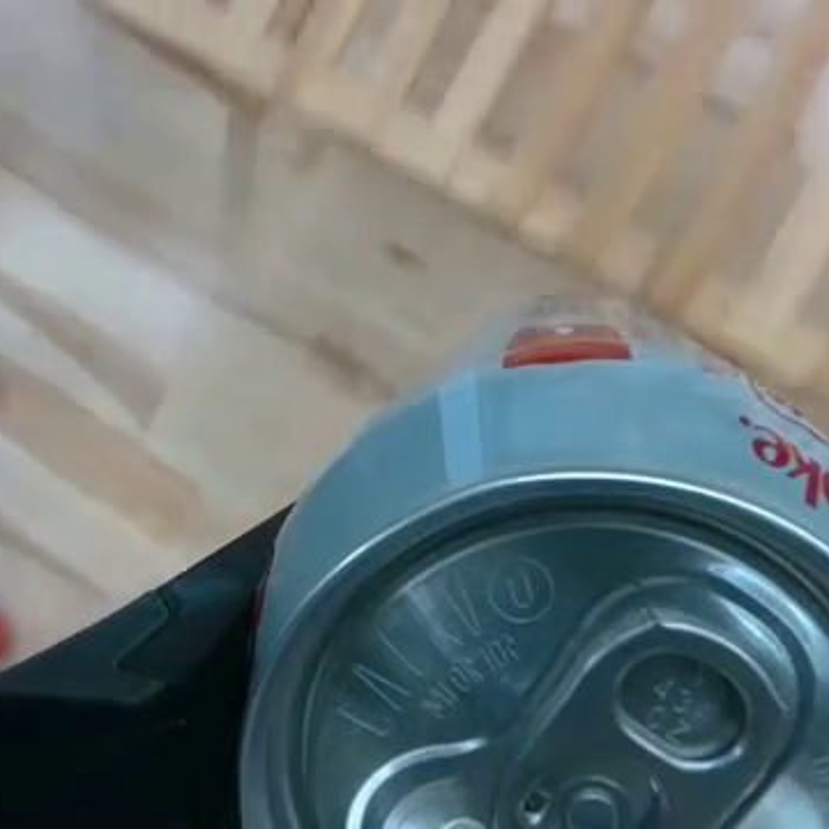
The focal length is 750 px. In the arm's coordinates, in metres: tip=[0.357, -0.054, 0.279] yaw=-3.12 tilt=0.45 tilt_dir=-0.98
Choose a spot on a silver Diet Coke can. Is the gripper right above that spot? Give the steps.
Silver Diet Coke can: at (588, 602)
Going straight down, the gripper lands at: (586, 534)
Error right in the picture: about 0.008 m
Error up in the picture: about 0.002 m
Picture right, in the arm's axes = (cos(yaw), sin(yaw)) = (cos(-3.12), sin(-3.12)) = (-1.000, -0.022)
Picture up, in the arm's axes = (-sin(yaw), cos(yaw)) = (0.022, -1.000)
Move = error right * picture right + error up * picture up = 0.008 * (-1.000, -0.022) + 0.002 * (0.022, -1.000) = (-0.008, -0.002) m
Target = tip + move = (0.357, -0.054) + (-0.008, -0.002) = (0.349, -0.056) m
Length of the move = sqrt((-0.008)^2 + (-0.002)^2) = 0.008 m
Lined up (within 0.02 m)? 0.008 < 0.02, so yes
